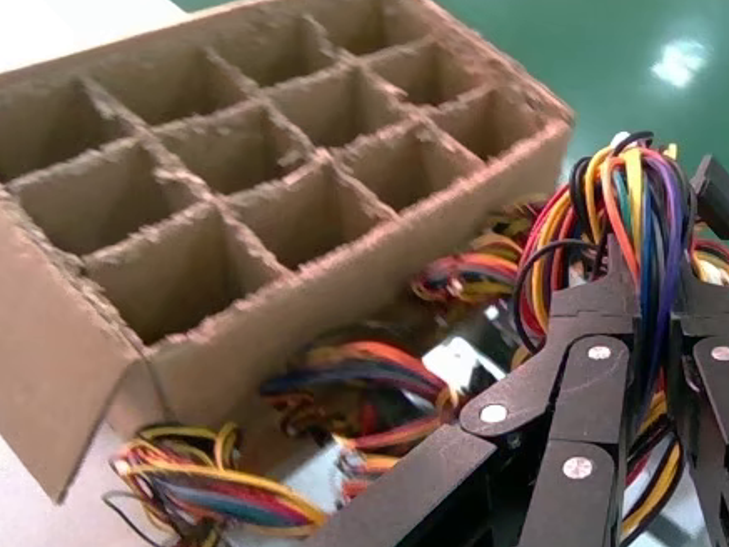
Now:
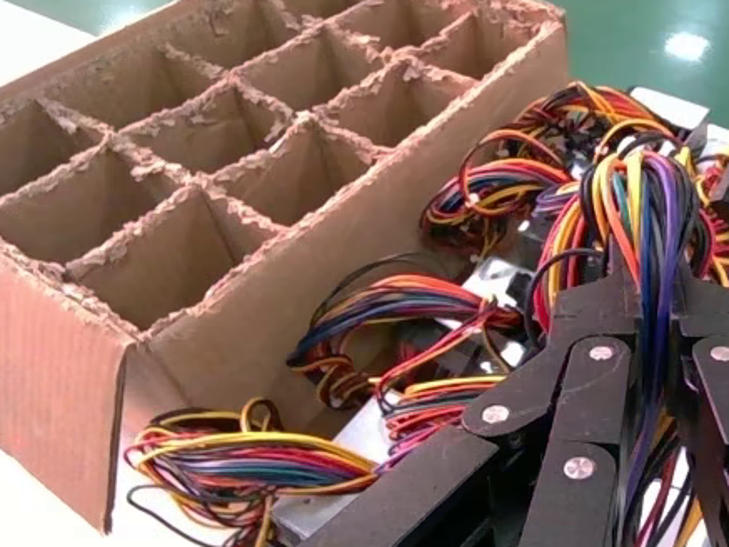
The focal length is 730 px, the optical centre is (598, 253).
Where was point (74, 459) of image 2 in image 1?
[48, 434]
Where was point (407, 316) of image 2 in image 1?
[377, 384]
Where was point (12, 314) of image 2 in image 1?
[27, 296]
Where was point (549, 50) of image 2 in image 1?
[552, 151]
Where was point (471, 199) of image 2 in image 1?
[453, 284]
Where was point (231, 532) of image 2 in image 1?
[173, 530]
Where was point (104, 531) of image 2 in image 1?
[57, 501]
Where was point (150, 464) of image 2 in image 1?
[133, 476]
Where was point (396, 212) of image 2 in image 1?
[386, 281]
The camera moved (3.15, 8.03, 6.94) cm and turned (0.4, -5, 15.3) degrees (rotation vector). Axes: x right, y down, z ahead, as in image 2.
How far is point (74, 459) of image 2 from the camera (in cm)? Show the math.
Match in image 1: (48, 434)
Lens distortion: too large to triangulate
Depth ≈ 39.2 cm
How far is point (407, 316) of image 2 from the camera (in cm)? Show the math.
Match in image 1: (377, 384)
Lens distortion: small
Corrected for the turn = (377, 384) rotated by (-0.4, 5, -15.3) degrees = (486, 431)
Disparity in y = 431 − 316 = 115 px
Pixels from centre = 431 − 253 = 178 px
Depth = (focal length × move down − pixels from centre × move ahead) ÷ disparity = (730 × 8.03 − 178 × 6.94) ÷ 115 = (5861.9 − 1235.32) ÷ 115 = 4626.58 ÷ 115 = 40.2 cm
